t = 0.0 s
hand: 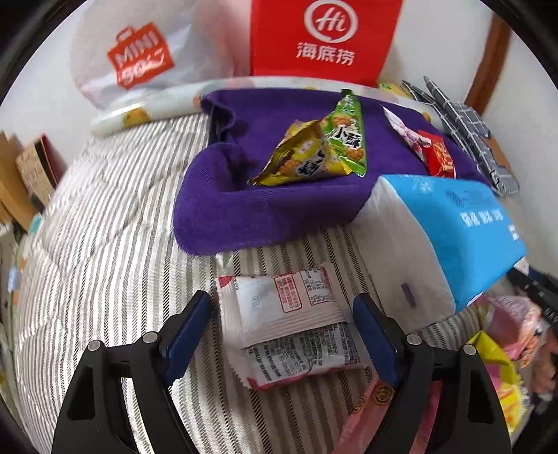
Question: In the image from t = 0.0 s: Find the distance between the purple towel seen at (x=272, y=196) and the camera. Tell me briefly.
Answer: Roughly 11.8cm from the viewpoint.

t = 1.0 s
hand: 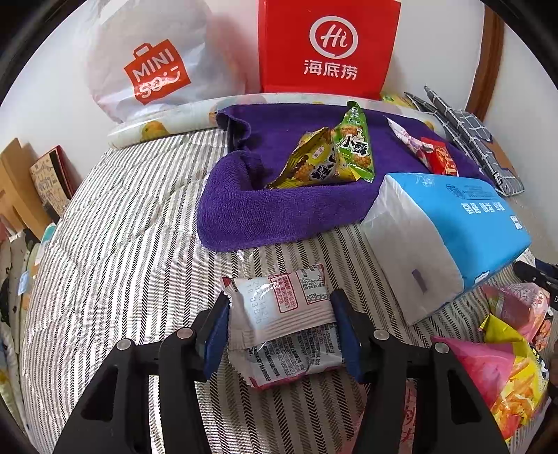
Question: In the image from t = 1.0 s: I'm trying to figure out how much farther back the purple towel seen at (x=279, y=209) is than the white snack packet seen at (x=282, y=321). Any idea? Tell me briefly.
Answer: Estimated 3.4cm.

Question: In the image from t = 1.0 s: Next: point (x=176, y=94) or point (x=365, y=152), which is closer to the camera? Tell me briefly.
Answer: Point (x=365, y=152) is closer to the camera.

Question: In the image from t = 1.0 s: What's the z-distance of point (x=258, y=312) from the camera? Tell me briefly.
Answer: 10.4cm, roughly.

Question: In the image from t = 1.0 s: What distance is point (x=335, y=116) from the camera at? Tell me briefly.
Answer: Somewhere near 28.2cm.

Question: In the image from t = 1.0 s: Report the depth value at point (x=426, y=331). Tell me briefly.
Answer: Depth: 11.0cm.

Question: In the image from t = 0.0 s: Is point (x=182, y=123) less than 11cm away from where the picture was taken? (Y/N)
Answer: N

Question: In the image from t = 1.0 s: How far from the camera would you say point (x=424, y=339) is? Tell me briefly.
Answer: I'd say 10.7cm.

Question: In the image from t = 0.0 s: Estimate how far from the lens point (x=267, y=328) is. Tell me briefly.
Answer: The camera is 9.7cm from point (x=267, y=328).

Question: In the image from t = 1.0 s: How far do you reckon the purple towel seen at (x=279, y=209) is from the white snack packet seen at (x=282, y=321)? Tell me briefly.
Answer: Straight line: 6.7cm.

